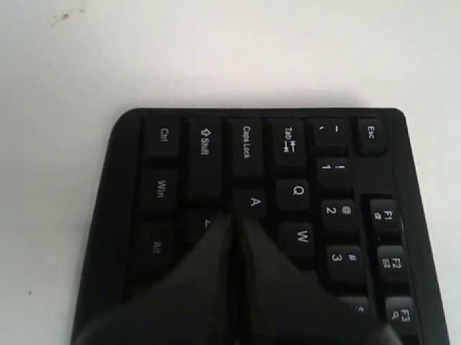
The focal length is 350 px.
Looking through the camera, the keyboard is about 0.155 m away.
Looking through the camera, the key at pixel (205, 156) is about 0.157 m away.
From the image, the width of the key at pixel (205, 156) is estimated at 0.014 m.
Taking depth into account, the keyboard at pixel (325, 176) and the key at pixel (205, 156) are 0.053 m apart.
